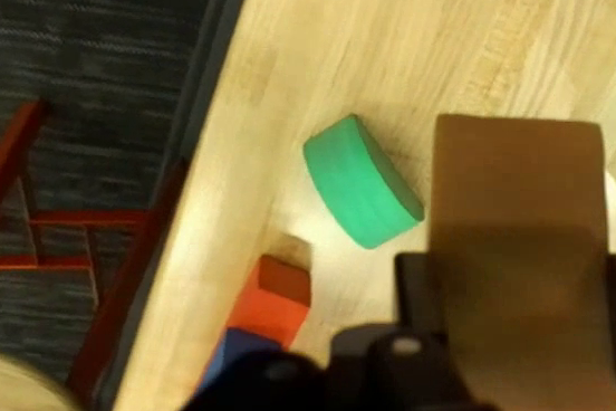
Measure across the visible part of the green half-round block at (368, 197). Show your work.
Actual size ≈ 7.4 cm
Edge pixels: (321, 132), (396, 236)
Apparent size = √((396 − 321)² + (236 − 132)²) = 128 px
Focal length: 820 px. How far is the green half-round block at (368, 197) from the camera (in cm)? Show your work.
Distance = focal length × actual size ÷ apparent size = 820 × 7.4 ÷ 128 = 47.4 cm
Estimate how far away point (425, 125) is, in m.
0.483
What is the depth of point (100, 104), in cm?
147.3
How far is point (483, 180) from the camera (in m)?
0.180
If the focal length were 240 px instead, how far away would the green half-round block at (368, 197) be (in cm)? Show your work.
Distance = focal length × actual size ÷ apparent size = 240 × 7.4 ÷ 128 = 13.9 cm
